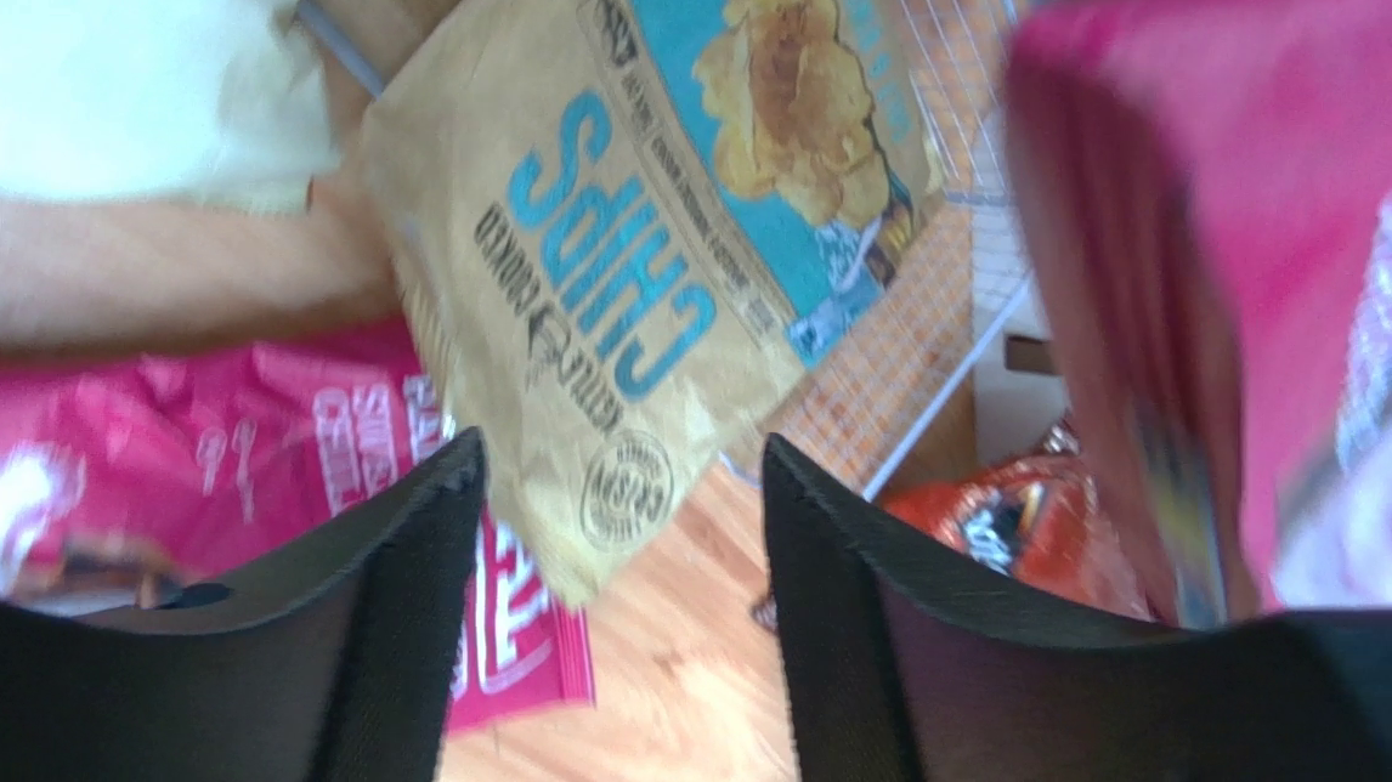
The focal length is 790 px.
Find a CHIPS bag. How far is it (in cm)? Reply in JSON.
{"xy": [658, 217], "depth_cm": 29.3}
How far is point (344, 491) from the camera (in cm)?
26.0
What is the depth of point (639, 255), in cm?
29.1
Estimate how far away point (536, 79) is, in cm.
25.8
